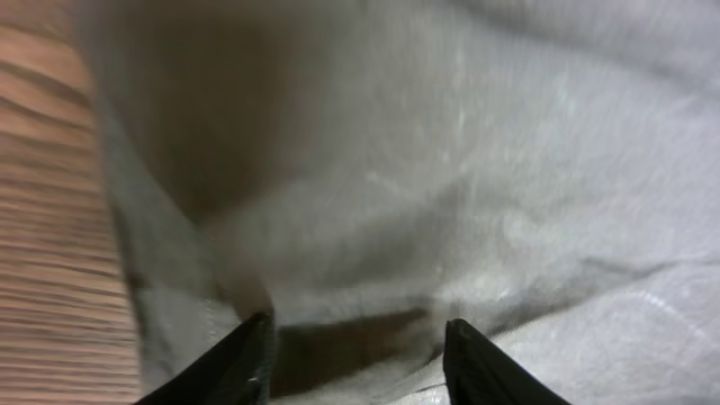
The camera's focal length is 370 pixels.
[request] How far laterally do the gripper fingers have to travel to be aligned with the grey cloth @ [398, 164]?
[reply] Right by 11 mm
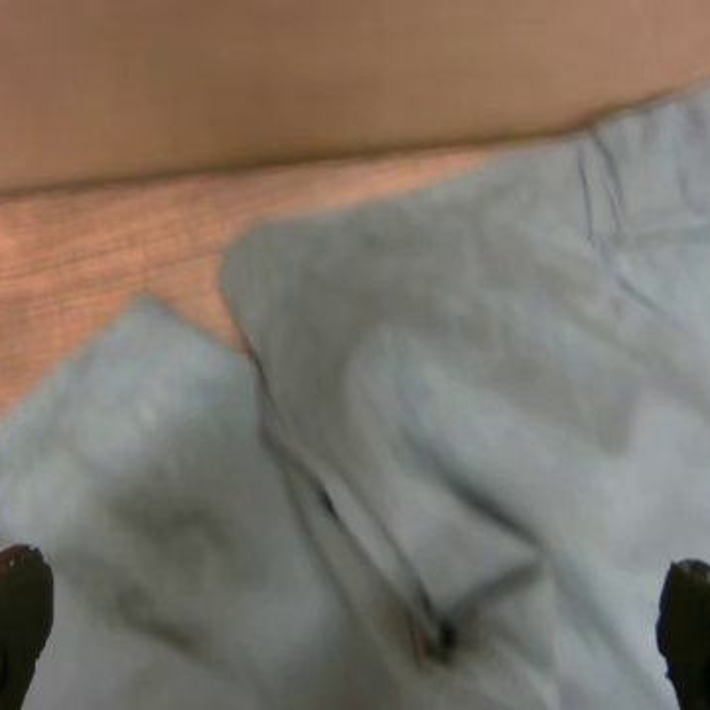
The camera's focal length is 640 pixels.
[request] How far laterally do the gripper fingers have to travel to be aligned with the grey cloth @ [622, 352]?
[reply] Right by 111 mm
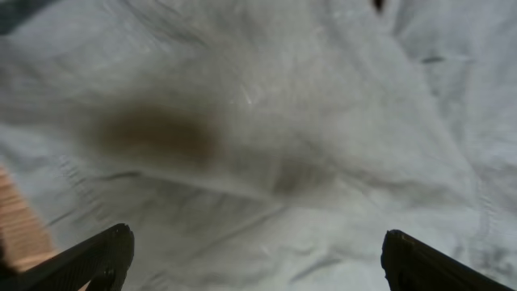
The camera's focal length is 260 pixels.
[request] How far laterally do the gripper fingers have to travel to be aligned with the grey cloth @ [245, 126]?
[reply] Left by 11 mm
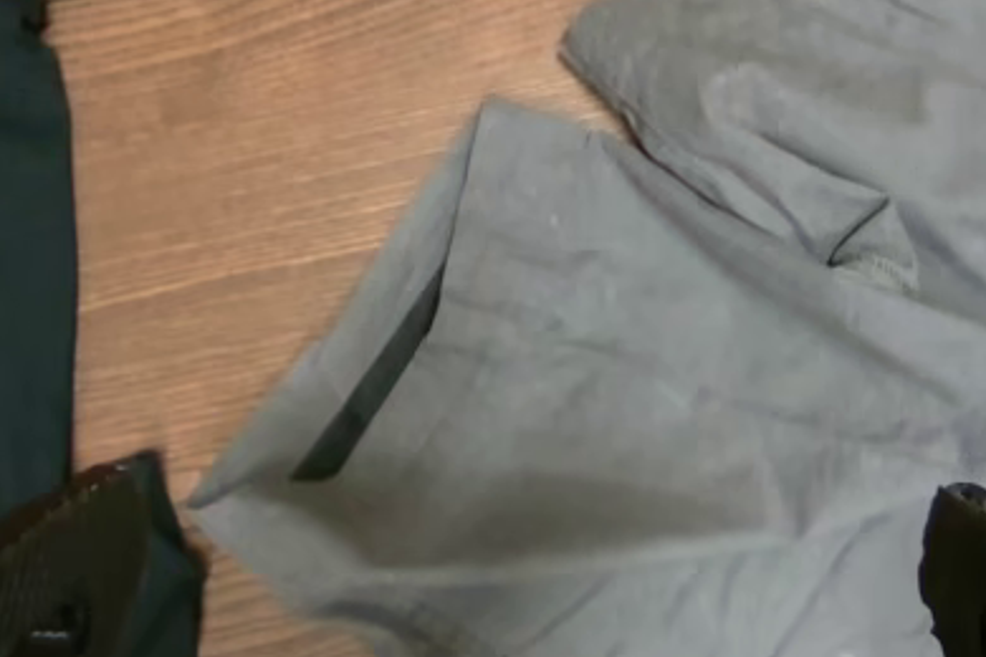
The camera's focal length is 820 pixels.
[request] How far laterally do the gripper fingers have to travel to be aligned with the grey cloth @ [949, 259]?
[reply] Right by 197 mm
